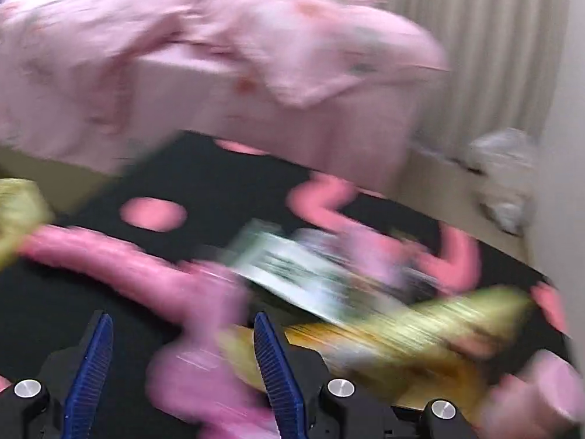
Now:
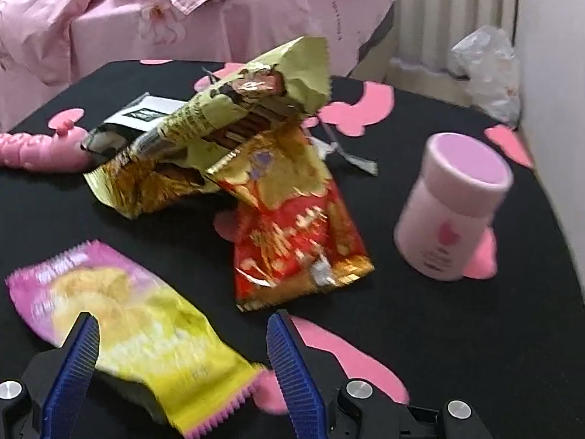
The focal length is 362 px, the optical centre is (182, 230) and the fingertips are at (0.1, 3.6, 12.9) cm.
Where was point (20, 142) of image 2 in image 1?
[119, 255]
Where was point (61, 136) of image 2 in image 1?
[170, 266]
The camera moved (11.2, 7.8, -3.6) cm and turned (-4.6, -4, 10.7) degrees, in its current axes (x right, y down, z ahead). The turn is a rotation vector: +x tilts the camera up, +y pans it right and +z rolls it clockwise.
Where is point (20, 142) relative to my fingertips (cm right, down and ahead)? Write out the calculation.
Match in image 1: (119, 255)
Lens distortion: too large to triangulate
Depth ≈ 27.2 cm
Right of the camera ≈ -13.4 cm
Down from the camera ≈ -7.3 cm
From the fingertips = (right, down, depth) − fingertips = (-13.4, -7.3, 27.2) − (0.1, 3.6, 12.9) = (-13.5, -10.9, 14.3) cm
Between the fingers? no
